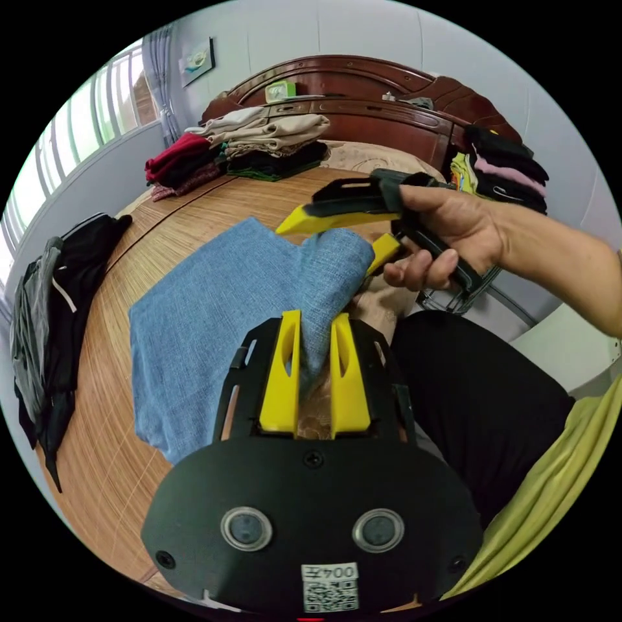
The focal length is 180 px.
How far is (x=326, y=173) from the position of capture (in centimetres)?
66.0

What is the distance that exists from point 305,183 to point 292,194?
122 mm

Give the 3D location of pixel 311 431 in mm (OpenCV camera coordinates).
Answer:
(0, 150, 214)

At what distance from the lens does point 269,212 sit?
482 mm

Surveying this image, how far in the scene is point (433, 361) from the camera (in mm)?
233

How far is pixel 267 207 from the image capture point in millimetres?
503

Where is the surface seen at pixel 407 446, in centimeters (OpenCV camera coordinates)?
(3.2, 4.3, 4.7)

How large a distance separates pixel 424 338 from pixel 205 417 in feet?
1.11

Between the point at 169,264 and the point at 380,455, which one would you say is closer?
the point at 380,455

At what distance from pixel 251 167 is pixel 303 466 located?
1004 mm

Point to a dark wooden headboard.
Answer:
(362,85)

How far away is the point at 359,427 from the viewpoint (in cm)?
6.1

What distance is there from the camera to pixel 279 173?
0.63 meters

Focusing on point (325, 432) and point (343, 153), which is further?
point (343, 153)

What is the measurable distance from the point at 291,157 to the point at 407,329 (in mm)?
809

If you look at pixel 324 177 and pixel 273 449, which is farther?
pixel 324 177

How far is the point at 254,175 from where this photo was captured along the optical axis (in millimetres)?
673

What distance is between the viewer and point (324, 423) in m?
0.22

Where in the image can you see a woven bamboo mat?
(109,362)
